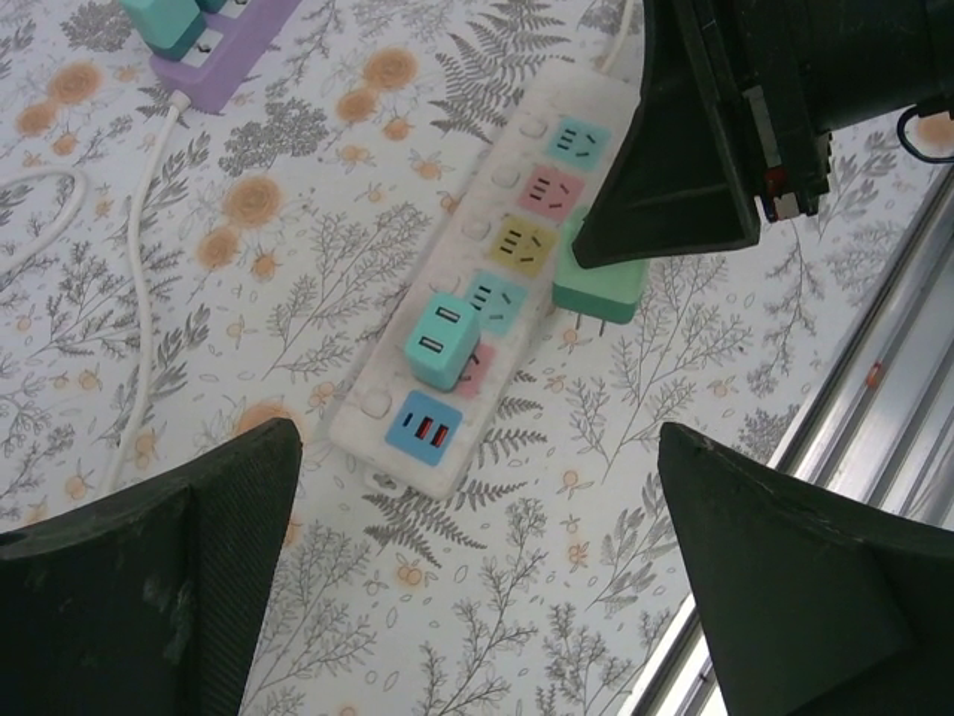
Prompt: If the image is cropped to the columns between its right edge and the teal plug adapter near x=170, y=26's center, is the white power strip near x=415, y=433's center inside the crop?
Response: Yes

Prompt: If this image were a map with north pointing up, which of the teal plug adapter near x=170, y=26 or the white power strip near x=415, y=433 would lie further north?
Response: The teal plug adapter

Prompt: Scanning the photo from top to bottom, do you reach the white power strip near x=415, y=433 before the teal plug adapter near x=170, y=26?
Response: No

